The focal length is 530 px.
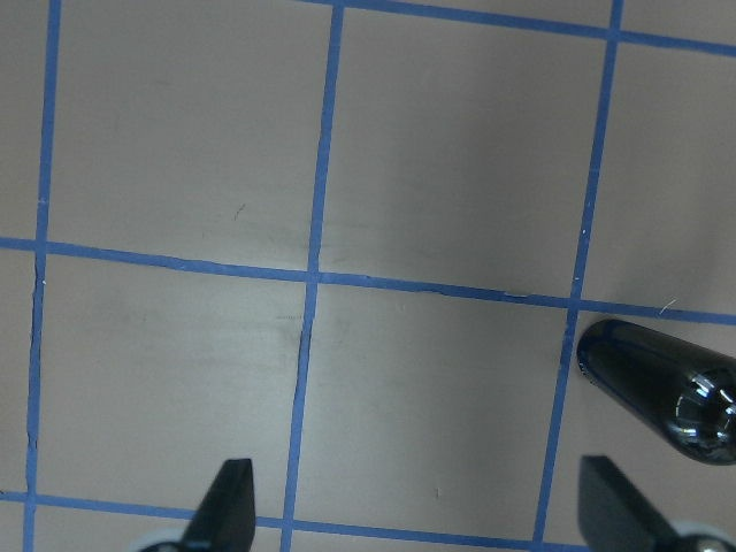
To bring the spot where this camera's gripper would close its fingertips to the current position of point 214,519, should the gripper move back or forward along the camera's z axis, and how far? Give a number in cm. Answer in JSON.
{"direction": "back", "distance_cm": 4.6}

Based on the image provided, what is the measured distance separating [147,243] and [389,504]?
33.0 centimetres

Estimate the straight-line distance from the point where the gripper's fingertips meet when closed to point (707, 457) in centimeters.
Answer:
27.7

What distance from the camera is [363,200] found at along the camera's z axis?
476mm

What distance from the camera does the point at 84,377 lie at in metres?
0.486

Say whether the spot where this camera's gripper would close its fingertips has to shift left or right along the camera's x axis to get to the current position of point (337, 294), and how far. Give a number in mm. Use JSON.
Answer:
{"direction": "left", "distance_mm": 44}

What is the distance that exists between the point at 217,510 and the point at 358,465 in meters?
0.405

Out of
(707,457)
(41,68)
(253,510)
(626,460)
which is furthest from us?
(626,460)

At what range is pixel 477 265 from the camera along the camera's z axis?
1.591 ft

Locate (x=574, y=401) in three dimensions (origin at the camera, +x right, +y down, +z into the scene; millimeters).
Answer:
(190, 120, 502)

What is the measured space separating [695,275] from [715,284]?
0.073 feet

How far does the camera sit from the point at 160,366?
48.7cm

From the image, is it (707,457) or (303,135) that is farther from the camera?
(303,135)

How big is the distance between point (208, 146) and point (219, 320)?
155 millimetres

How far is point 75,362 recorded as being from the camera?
0.484 metres

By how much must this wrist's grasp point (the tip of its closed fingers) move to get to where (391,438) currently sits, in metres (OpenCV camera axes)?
(0.006, 0.096, 0.340)

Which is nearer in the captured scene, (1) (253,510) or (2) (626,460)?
(1) (253,510)

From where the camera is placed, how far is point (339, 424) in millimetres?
498

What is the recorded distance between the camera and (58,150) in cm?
46.4

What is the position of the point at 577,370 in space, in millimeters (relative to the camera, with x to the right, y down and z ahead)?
(192, 90, 499)

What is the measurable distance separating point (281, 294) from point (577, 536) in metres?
0.370

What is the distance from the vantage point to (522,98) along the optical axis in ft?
1.541

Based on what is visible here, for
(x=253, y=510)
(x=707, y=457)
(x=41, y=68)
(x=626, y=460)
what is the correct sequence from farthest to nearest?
(x=626, y=460)
(x=41, y=68)
(x=707, y=457)
(x=253, y=510)

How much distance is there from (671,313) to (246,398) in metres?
0.403

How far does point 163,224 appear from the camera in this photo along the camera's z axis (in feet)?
1.552

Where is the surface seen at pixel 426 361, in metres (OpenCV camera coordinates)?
(0.049, 0.080, 0.493)
